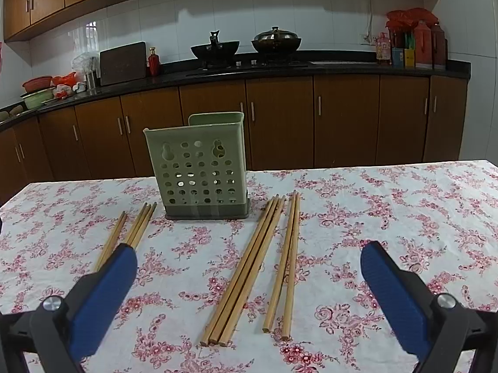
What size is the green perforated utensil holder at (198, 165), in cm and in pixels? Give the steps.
True span ~ 15.4 cm
Edge pixels: (192, 114), (200, 218)
Span in pixels = sqrt((200 - 192)**2 + (218 - 114)**2) = 104 px
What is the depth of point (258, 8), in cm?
173.1
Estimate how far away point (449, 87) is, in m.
1.368
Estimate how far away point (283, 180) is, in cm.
48.9
